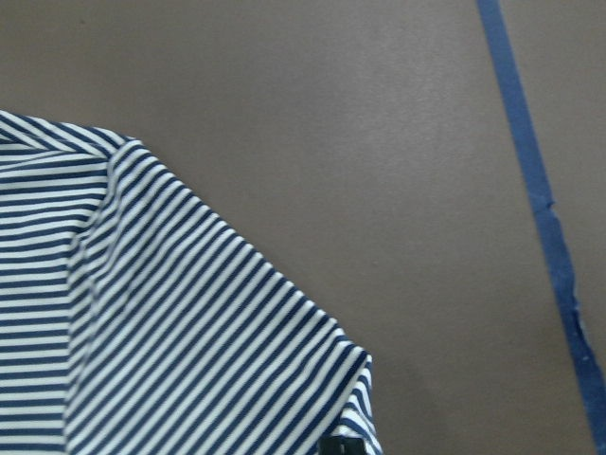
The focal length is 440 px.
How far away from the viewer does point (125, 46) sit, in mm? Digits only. 244
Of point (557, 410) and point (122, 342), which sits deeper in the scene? point (122, 342)
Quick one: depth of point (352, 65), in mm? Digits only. 221
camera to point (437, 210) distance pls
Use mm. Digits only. 198
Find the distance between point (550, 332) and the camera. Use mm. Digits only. 180
